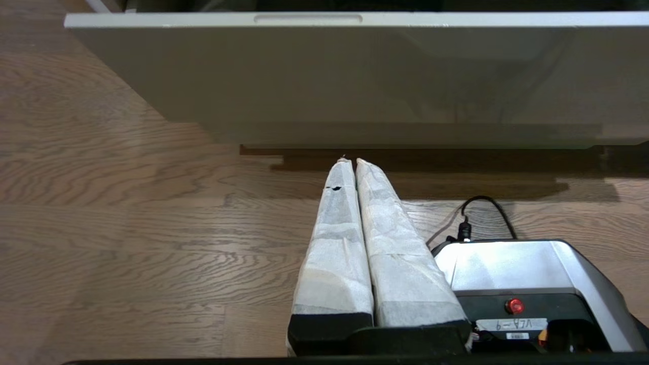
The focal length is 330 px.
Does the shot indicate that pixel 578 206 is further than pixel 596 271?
Yes

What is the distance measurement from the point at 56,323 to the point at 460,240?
1.05 meters

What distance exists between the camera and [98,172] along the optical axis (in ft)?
3.20

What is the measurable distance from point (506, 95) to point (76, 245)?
114.0cm

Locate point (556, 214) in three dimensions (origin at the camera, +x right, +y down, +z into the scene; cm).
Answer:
(65.2, 7.1, 90.7)

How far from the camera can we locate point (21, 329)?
2.867 feet

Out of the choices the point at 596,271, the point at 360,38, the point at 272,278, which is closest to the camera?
the point at 360,38

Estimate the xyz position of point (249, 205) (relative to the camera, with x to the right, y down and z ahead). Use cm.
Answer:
(-20.9, 4.8, 93.7)

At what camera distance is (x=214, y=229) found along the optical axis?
922 mm

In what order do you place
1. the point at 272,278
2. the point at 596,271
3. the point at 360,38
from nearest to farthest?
the point at 360,38, the point at 596,271, the point at 272,278

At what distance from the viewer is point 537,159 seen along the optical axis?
37.36 inches

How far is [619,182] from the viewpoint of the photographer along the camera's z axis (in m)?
0.92

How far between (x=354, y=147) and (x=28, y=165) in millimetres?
983

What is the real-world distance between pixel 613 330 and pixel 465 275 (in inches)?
11.03

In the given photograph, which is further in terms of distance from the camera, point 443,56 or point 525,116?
point 525,116

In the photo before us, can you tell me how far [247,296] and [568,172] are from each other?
3.181 feet

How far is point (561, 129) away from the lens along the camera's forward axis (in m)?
0.78

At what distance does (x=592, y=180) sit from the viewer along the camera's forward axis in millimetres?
928

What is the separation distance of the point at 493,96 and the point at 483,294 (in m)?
0.38

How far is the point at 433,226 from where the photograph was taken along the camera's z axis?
90.8 centimetres

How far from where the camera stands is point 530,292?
24.56 inches

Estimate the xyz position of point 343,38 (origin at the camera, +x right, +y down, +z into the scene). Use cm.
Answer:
(2.9, -21.8, 47.6)
